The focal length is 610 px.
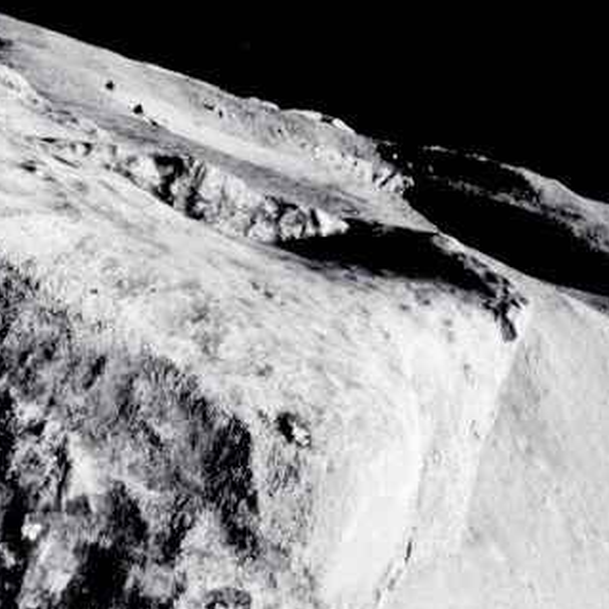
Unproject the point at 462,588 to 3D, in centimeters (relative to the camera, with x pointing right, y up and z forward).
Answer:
(409, -735, 1492)

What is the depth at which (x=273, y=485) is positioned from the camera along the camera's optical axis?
6.45 meters

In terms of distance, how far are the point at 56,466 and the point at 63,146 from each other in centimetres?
1611

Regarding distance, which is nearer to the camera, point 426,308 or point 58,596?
point 58,596

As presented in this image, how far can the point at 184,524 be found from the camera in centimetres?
598

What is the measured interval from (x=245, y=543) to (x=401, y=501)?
2706 millimetres

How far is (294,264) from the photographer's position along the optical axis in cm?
1762

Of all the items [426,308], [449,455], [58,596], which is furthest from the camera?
[426,308]

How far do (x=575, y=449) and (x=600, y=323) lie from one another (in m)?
29.5

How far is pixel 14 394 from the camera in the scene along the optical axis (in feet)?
19.7

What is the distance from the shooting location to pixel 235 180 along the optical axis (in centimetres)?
2247

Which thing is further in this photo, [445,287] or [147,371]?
[445,287]

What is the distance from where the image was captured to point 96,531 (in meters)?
5.65

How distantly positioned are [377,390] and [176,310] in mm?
3192

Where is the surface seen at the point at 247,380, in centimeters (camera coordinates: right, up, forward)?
(-68, -93, 710)

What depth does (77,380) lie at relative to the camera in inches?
247

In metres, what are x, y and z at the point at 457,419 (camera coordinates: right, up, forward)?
(3.81, -2.94, 15.17)

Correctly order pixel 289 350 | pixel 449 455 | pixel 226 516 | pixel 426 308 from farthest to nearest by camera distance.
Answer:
pixel 426 308 > pixel 449 455 > pixel 289 350 > pixel 226 516

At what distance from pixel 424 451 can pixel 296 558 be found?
22.9 ft

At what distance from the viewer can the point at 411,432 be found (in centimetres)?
866

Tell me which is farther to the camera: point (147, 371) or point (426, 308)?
point (426, 308)

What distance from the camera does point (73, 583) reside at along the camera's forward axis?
539 centimetres

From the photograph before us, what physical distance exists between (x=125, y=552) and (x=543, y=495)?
87.6ft
